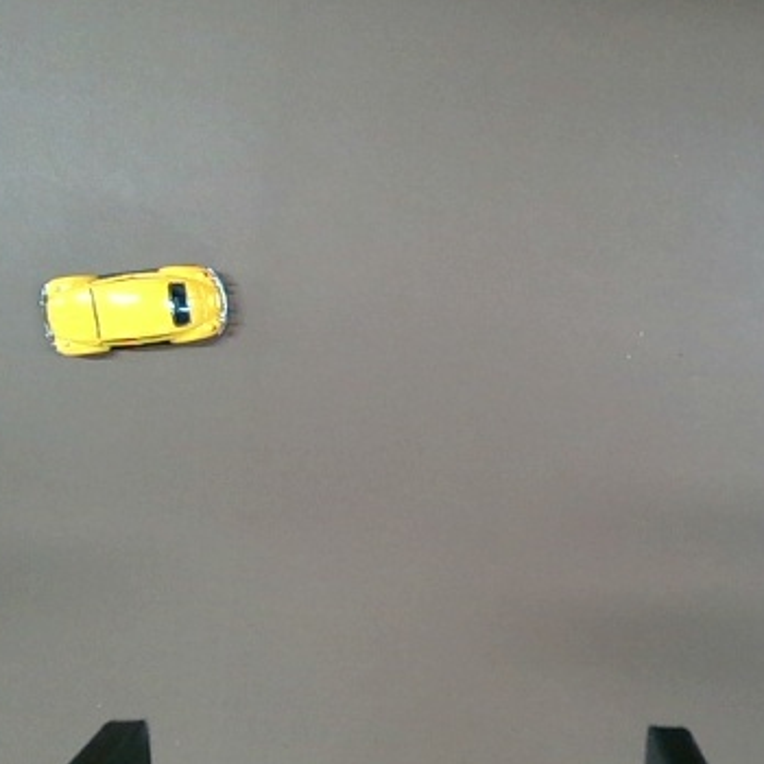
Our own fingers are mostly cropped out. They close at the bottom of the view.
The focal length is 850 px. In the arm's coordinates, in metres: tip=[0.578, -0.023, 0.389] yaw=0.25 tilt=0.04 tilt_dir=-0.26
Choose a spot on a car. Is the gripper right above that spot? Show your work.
Car: pixel (134, 313)
Going straight down, the gripper lands at: (419, 451)
Gap right in the picture ≈ -0.164 m
Gap up in the picture ≈ 0.089 m
Picture right, in the arm's axes = (cos(yaw), sin(yaw)) = (cos(0.25), sin(0.25)) = (0.969, 0.247)
Picture up, in the arm's axes = (-sin(yaw), cos(yaw)) = (-0.247, 0.969)
Move = gap right × picture right + gap up × picture up = -0.164 × (0.969, 0.247) + 0.089 × (-0.247, 0.969) = (-0.181, 0.046) m
Goal = tip + move = (0.578, -0.023) + (-0.181, 0.046) = (0.397, 0.023) m
Length of the move = √((-0.181)² + 0.046²) = 0.187 m
Lined up (within 0.02 m)? 0.187 ≥ 0.02, so no
